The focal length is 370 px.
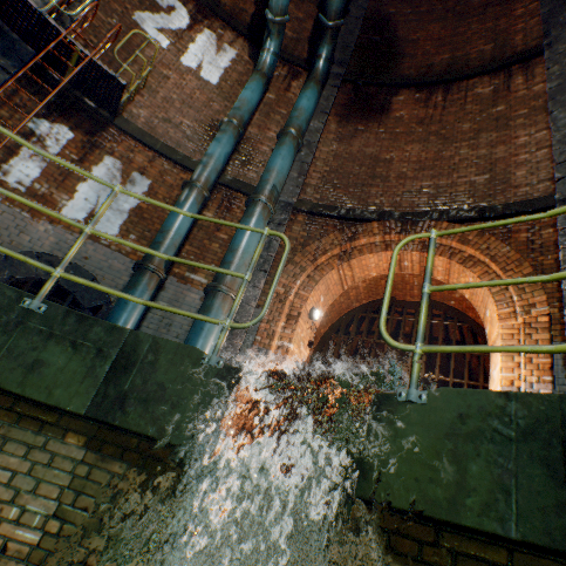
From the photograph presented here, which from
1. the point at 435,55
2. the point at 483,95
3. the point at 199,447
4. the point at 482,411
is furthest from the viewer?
the point at 435,55

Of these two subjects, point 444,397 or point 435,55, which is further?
point 435,55

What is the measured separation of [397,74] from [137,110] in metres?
7.13

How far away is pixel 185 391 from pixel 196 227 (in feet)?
17.9

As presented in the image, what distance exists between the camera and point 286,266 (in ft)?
23.9

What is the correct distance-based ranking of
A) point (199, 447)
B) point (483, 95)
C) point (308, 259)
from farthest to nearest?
point (483, 95) → point (308, 259) → point (199, 447)

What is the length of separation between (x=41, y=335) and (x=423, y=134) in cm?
904

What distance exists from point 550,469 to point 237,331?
526 cm

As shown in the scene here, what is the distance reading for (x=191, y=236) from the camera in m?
7.56

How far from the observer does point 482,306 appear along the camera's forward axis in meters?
6.52

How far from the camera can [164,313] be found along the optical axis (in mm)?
6692

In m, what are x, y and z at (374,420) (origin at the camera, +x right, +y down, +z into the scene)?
(0.56, 0.84, 2.22)

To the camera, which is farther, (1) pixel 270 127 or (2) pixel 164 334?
(1) pixel 270 127

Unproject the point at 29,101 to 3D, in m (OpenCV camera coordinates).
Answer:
(-4.49, -3.21, 6.98)

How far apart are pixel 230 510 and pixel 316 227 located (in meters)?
6.22

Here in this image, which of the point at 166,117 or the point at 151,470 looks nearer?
the point at 151,470

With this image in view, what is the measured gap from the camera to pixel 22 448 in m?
2.74

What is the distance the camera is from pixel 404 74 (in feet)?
35.1

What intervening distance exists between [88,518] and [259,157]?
7883 mm

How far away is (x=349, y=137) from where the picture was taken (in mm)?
9516

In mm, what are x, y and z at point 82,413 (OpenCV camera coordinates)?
(-1399, 916, 2617)

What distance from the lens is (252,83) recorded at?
915 cm

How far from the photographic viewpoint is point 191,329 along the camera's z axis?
19.9 ft
